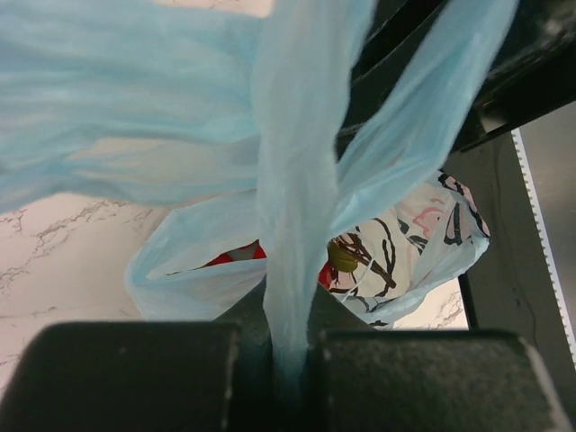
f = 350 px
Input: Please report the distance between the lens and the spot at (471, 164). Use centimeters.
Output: 44.8 cm.
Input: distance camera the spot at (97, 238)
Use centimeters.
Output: Its depth is about 35.3 cm.
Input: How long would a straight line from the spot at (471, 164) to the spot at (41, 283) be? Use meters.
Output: About 0.500 m apart.
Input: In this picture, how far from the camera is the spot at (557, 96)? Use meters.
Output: 0.098 m.
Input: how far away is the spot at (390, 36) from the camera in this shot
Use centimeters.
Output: The camera is 9.4 cm from the spot at (390, 36).
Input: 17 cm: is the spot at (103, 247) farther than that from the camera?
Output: yes
